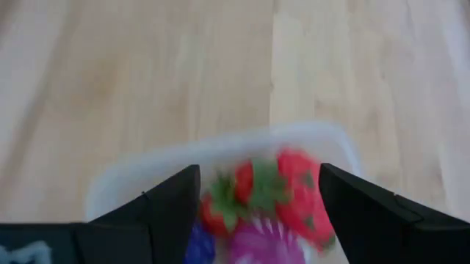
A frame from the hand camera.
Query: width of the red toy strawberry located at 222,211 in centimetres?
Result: I'd estimate 2.7 centimeters.
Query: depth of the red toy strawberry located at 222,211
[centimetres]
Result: 14.8 centimeters from the camera.
